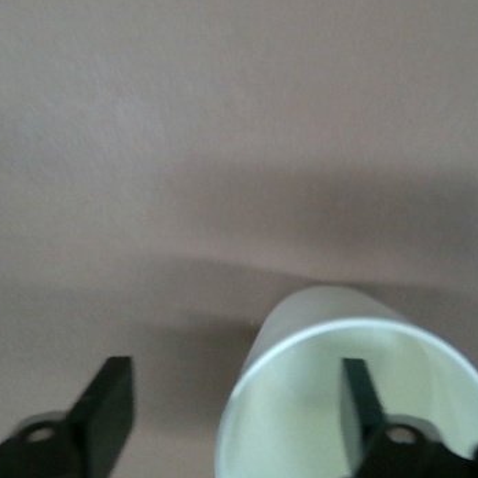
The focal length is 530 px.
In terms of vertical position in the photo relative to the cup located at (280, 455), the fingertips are further up.
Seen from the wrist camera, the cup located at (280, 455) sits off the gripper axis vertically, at 0.033 m down.
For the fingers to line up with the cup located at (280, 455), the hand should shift 0.015 m to the right.
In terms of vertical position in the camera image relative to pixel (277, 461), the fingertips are further up.
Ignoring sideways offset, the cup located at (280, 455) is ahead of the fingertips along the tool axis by 0.025 m.
